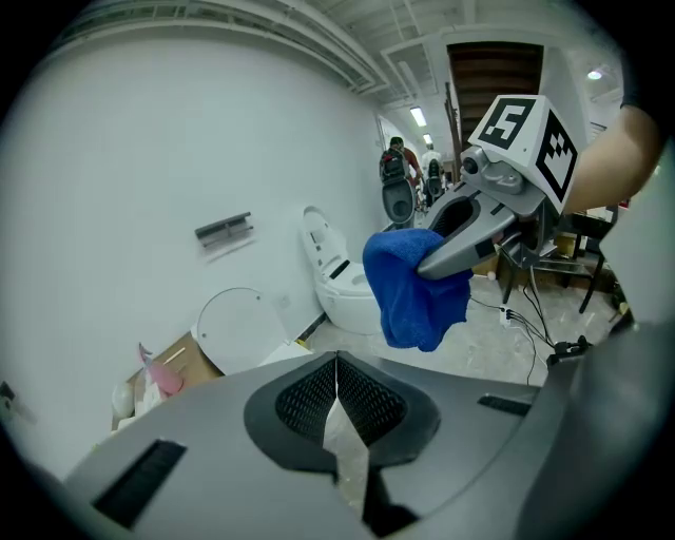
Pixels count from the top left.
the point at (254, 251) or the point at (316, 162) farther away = The point at (316, 162).
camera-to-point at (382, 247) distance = 159 mm.
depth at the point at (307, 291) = 1322 mm.
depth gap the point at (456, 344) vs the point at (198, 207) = 311 mm.
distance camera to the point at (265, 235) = 979 mm.
